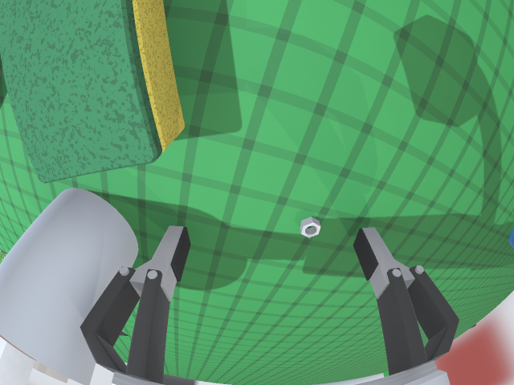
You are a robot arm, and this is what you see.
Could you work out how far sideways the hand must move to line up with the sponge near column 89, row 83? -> Approximately 5.8 cm left.
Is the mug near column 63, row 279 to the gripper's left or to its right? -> Left for the mug near column 63, row 279.
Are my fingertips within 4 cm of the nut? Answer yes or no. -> Yes.
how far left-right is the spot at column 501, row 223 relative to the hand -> For the spot at column 501, row 223: 23.4 cm right.
